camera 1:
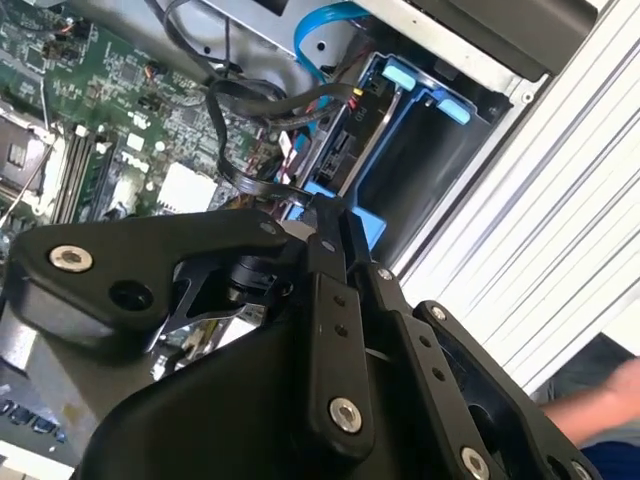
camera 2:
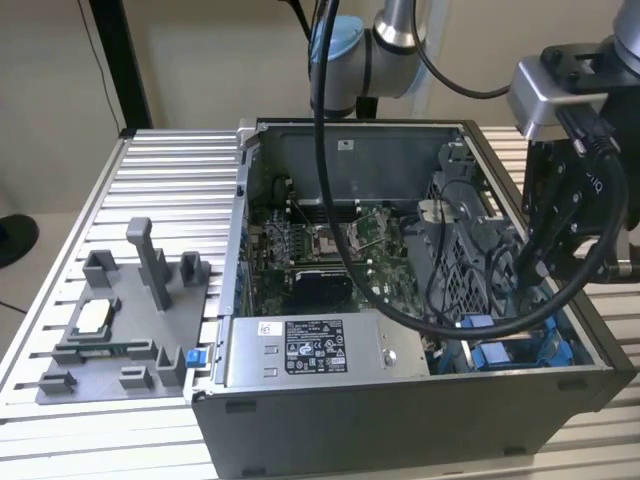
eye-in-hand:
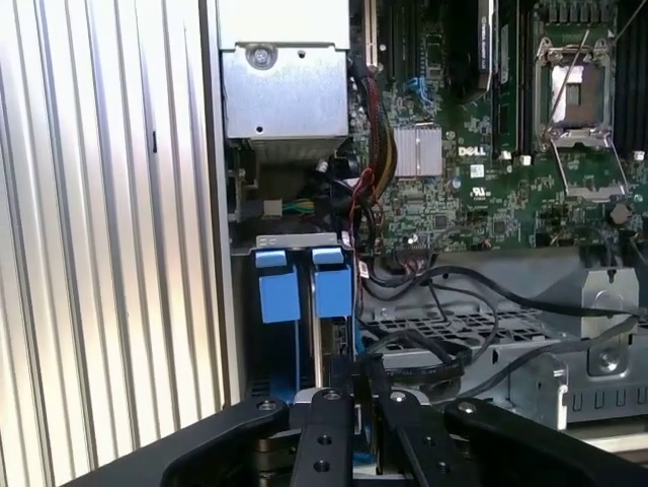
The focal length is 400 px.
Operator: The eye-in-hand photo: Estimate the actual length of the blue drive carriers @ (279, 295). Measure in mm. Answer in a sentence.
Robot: I make the blue drive carriers @ (279, 295) about 40 millimetres.
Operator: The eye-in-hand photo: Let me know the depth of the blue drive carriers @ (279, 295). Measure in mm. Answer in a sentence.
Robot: I'd estimate 220 millimetres.
